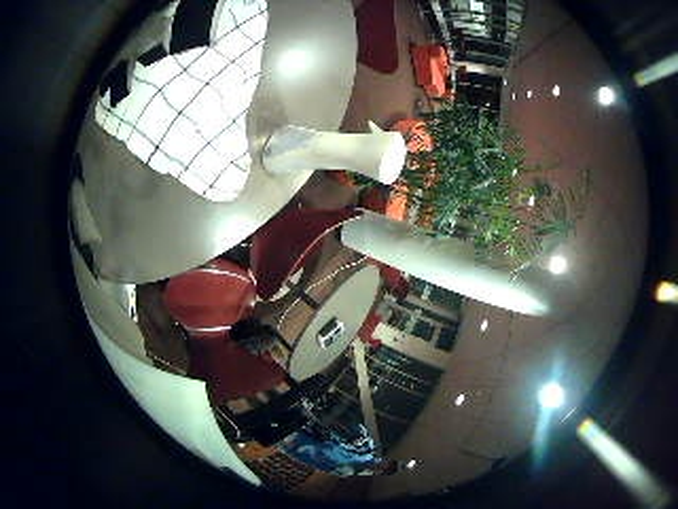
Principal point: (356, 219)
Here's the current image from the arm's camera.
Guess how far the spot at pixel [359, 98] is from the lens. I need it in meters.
1.705 m.
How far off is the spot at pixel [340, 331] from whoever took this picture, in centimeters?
78.7 cm.
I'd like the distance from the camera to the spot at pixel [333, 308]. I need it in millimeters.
742 mm.
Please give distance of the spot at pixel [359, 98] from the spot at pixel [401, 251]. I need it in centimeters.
181.6 cm.
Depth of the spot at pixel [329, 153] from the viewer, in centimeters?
20.2 cm.
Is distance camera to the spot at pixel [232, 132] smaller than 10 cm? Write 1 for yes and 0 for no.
0
